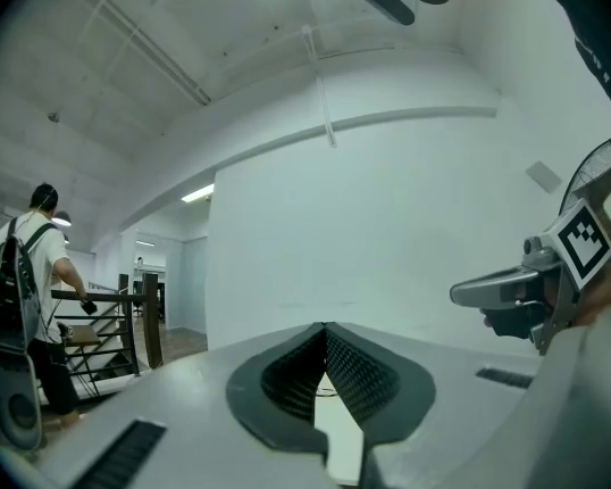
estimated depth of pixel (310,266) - 903 mm
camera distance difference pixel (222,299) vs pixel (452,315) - 480 mm
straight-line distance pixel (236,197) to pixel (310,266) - 766 mm
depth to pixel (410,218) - 757 mm
